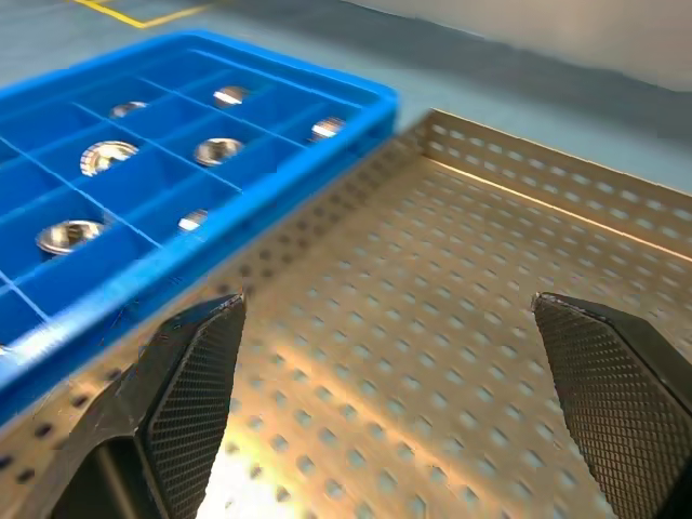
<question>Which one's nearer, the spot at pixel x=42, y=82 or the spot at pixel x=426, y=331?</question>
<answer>the spot at pixel x=426, y=331</answer>
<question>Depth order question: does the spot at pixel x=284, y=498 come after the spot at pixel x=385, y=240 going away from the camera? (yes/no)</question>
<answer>no</answer>
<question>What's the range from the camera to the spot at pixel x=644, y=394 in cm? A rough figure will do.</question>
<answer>about 7 cm</answer>
